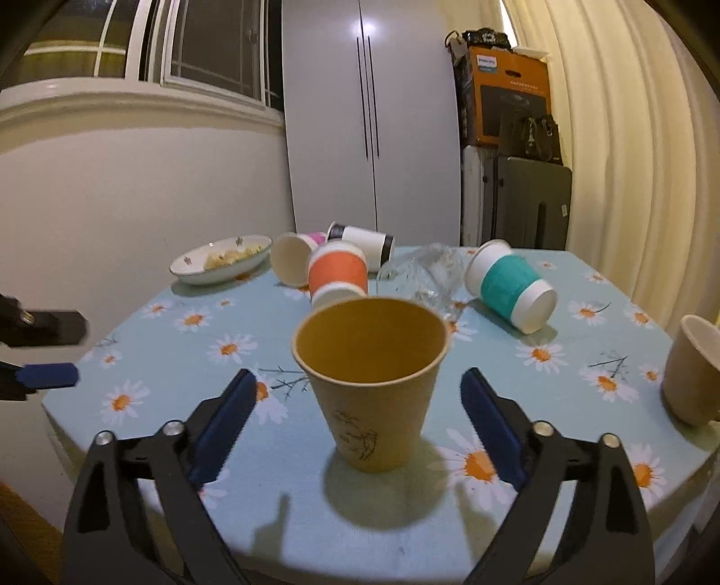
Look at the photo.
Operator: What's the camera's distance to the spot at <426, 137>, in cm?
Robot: That's 132.2 centimetres.
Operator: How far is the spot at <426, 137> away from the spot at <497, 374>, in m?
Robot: ~1.503 metres
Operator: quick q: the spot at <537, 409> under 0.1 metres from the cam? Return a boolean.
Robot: false
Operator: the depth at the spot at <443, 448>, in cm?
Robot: The camera is 15.0 centimetres from the spot at <443, 448>.
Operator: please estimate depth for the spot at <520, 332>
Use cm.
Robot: It's about 24.8 centimetres away.
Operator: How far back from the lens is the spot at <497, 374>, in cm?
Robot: It's about 20.3 centimetres away.
